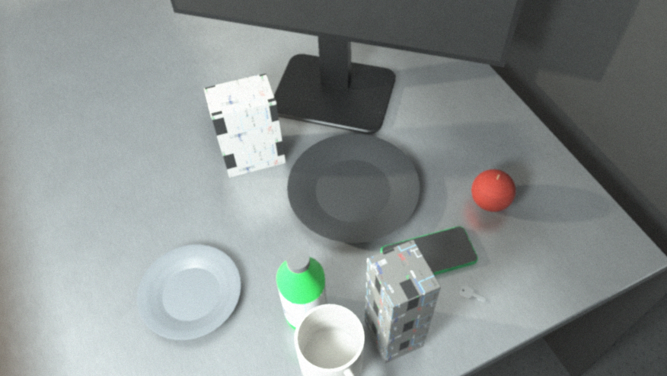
**Question:** Measured from the camera, is the plate at (x=189, y=292) farther than the box at (x=400, y=300)? Answer yes or no.
**Answer:** Yes

**Question:** Estimate how far the box at (x=400, y=300) lies from point (x=55, y=187) in the physical scene.
**Answer:** The distance is about 68.4 centimeters.

**Question:** What distance is the monitor at (x=368, y=24) from the camera at?
**Answer:** 97.9 centimeters, roughly.

**Question:** The monitor at (x=368, y=24) is how far from the plate at (x=189, y=292)?
**Answer:** Just about 52.3 centimeters.

**Question:** Estimate how far from the lens point (x=384, y=334) is.
**Answer:** About 77.9 centimeters.

**Question:** Taking depth into account, what's the distance between point (x=333, y=211) and point (x=52, y=203)?
**Answer:** ~48.9 centimeters

**Question:** Work out which of point (x=55, y=187) and point (x=177, y=339) is closer to the camera.
**Answer:** Point (x=177, y=339) is the nearer one.

